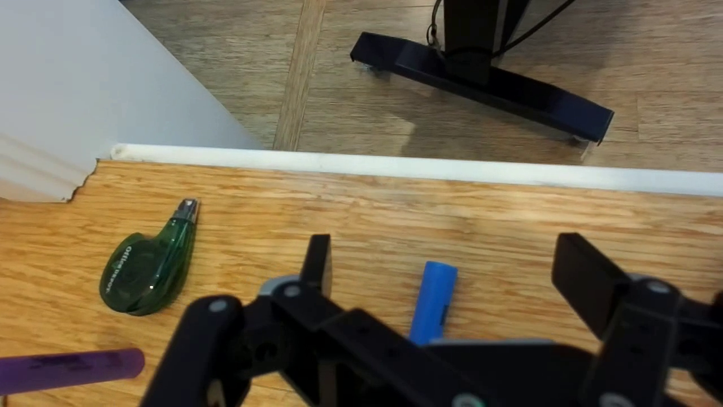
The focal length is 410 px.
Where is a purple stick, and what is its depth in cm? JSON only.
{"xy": [70, 371], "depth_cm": 21.6}
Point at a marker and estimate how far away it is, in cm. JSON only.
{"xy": [433, 303], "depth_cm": 22.3}
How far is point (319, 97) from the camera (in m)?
1.18
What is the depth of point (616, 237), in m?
0.23
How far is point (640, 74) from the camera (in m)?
1.01
